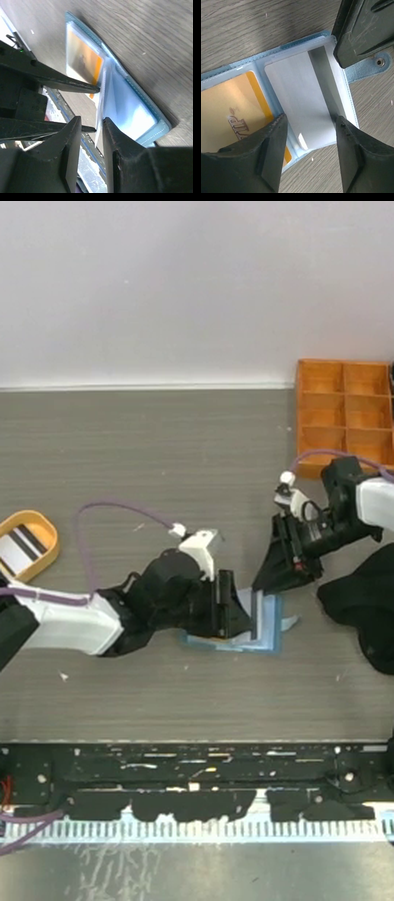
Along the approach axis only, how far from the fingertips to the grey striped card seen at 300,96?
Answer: I'd say 1.4 cm.
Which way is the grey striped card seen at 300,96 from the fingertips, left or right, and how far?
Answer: 0.9 cm left, roughly.
